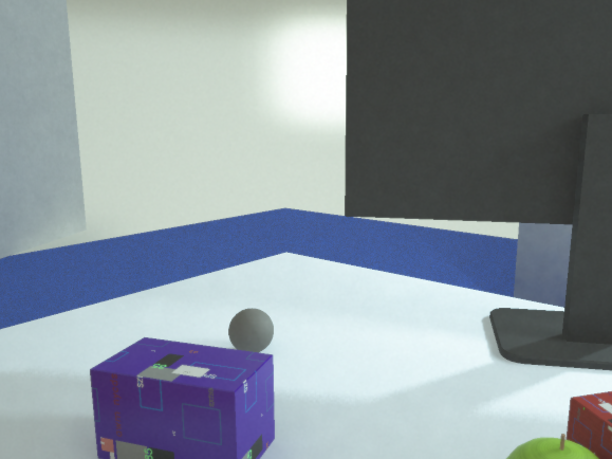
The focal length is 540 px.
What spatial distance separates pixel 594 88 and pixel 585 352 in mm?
305

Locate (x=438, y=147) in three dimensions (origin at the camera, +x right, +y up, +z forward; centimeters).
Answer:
(16.2, 10.0, 65.4)

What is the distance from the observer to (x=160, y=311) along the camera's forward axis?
796 mm

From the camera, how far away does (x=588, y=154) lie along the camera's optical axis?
59.1cm

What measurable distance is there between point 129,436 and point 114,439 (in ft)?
0.050

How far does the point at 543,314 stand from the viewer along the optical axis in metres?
0.727

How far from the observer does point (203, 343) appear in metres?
0.679

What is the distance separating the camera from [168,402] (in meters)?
0.415

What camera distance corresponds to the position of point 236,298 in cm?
84.7

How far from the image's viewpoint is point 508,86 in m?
0.621

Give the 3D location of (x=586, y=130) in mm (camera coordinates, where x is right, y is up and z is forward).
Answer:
(317, 112, 591)

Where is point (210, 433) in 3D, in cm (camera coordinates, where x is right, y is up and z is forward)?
(-7.0, -15.1, 40.7)

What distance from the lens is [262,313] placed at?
0.638 m

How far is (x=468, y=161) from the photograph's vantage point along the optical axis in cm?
64.8
